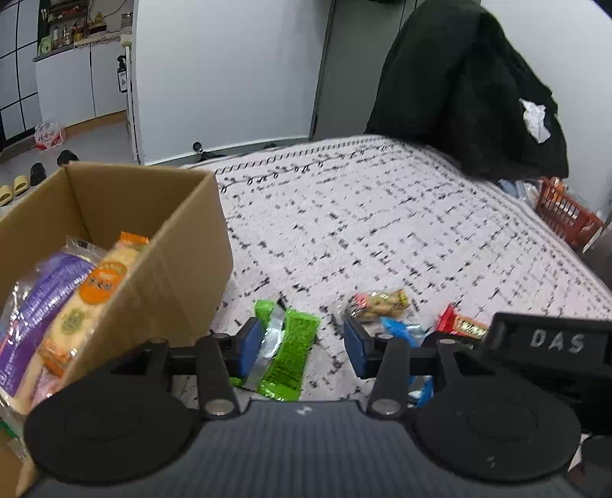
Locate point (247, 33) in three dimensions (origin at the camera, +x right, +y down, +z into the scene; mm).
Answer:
(-245, -974, 951)

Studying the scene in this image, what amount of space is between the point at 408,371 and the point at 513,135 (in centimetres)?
56.2

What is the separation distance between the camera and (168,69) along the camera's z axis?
2.914 ft

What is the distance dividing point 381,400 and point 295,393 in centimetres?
10.8

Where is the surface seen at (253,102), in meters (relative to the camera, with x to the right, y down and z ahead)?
(-0.241, -0.735, 1.217)

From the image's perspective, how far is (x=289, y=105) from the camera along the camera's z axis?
4.382ft

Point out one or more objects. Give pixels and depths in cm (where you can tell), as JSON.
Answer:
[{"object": "black coat", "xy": [459, 88], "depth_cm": 35.6}, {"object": "green packet", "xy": [287, 353], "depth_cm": 16.6}, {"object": "purple packet", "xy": [42, 303]}, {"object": "open cardboard box", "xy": [161, 245]}, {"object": "orange basket", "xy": [566, 218]}]

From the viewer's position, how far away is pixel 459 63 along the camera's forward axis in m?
0.334

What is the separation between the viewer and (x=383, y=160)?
1.322ft

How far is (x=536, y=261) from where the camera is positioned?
274 mm

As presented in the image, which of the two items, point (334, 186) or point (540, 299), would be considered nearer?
point (540, 299)

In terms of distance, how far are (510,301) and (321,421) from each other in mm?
261

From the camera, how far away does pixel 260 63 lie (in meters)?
1.088

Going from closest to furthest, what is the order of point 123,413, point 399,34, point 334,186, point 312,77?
point 123,413, point 334,186, point 399,34, point 312,77

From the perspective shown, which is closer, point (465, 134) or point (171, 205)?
point (171, 205)

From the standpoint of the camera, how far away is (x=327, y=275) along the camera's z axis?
23.1 cm

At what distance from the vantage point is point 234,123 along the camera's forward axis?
4.072 feet

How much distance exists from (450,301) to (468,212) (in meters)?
0.167
